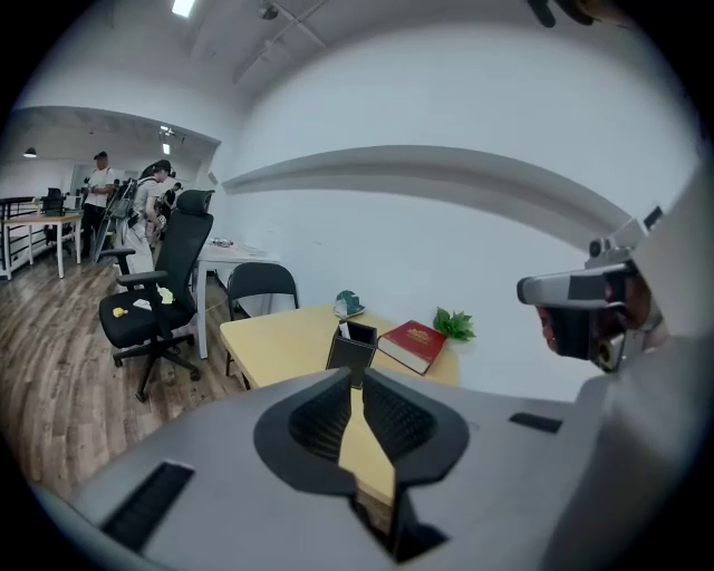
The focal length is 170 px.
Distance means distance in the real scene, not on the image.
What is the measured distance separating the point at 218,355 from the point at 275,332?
110.6cm

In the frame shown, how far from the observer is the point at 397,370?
0.45 m

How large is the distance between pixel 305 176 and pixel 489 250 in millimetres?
1250

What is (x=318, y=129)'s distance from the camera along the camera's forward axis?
0.82 metres

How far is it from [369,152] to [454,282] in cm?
71.8

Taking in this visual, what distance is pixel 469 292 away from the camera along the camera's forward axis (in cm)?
61.4

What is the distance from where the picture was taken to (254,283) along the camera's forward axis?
88.4cm

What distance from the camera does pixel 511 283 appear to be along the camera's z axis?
524 millimetres

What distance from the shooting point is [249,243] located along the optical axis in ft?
5.17

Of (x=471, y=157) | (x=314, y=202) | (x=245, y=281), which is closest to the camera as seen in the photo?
(x=471, y=157)

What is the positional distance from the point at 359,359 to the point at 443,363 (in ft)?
1.27

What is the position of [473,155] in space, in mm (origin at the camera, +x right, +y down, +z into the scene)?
(431, -480, 455)

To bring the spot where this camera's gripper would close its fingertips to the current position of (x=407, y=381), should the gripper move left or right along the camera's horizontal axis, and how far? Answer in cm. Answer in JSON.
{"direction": "right", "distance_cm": 2.1}

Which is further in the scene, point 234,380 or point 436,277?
point 234,380

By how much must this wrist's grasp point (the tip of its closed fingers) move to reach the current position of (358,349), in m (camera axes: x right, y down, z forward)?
(-0.004, 0.071, 0.205)

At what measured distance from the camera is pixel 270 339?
0.43m

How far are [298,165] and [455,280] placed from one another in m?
1.25

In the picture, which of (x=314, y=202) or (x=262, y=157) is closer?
(x=314, y=202)

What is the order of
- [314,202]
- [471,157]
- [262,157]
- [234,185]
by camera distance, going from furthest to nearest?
[234,185] > [262,157] > [314,202] > [471,157]

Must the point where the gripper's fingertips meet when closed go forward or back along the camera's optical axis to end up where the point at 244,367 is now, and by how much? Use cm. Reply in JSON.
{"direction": "forward", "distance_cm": 20.2}

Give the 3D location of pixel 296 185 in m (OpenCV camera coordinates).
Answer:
(-0.467, -0.775, 1.155)

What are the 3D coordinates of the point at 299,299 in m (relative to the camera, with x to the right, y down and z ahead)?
(-0.402, 0.098, 1.152)

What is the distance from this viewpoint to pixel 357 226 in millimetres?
877

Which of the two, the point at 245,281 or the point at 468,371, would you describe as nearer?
the point at 468,371

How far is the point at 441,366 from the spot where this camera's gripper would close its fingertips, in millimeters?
534

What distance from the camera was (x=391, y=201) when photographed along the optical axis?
77.2 cm

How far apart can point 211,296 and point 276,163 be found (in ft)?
6.04
